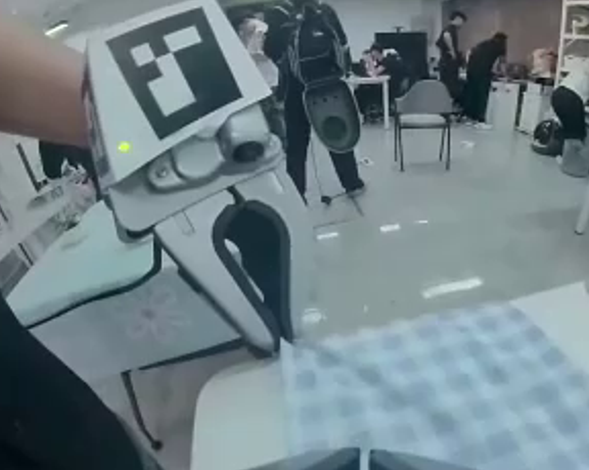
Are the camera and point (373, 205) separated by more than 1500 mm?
Yes
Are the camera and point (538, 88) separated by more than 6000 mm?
No
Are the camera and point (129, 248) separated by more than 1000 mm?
No
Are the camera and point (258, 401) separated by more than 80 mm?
Yes
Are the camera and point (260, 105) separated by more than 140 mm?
Yes
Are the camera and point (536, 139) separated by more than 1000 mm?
Yes
